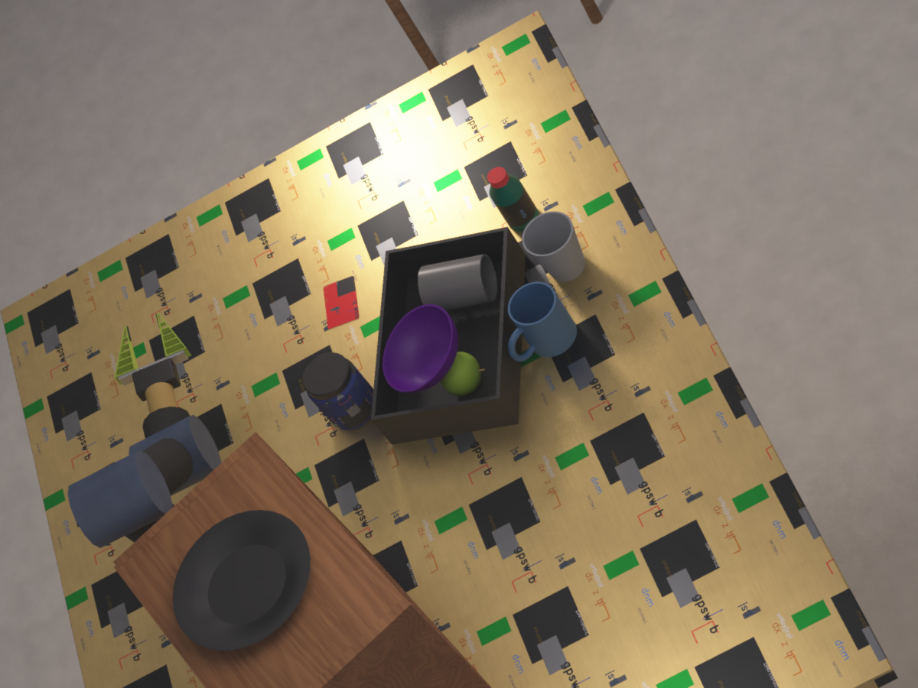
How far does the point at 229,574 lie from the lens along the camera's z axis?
8.117 ft

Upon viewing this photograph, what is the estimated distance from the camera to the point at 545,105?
3180 millimetres

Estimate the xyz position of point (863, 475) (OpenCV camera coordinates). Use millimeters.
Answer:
(737, 239, 3634)

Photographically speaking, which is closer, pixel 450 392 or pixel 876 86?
pixel 450 392

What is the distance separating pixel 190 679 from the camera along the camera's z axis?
9.375 ft

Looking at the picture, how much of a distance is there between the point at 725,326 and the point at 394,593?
1699mm

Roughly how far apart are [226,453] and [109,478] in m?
0.46

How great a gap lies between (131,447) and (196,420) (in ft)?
0.34

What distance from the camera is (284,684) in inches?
92.96

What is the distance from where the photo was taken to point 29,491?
4412 mm

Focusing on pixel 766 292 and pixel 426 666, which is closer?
pixel 426 666

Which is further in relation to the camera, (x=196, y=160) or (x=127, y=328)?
(x=196, y=160)

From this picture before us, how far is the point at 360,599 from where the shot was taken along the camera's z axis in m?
2.38

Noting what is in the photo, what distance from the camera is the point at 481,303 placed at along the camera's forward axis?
3011 millimetres

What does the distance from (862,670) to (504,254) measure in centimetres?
83.8

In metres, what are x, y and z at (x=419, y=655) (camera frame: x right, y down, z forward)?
(-0.048, 0.378, 2.418)

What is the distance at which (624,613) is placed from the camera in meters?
2.64
